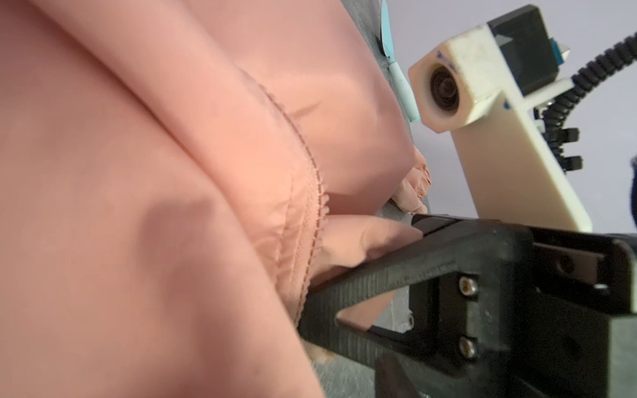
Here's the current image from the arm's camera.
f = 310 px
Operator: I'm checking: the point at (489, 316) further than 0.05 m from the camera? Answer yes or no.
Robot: Yes.
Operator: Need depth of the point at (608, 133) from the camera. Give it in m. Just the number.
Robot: 0.525
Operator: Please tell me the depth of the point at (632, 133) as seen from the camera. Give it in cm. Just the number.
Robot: 51.1
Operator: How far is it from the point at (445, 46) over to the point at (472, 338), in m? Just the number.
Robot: 0.101
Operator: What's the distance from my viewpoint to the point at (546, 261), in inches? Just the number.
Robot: 4.4
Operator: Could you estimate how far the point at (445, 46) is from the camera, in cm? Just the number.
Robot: 11.9
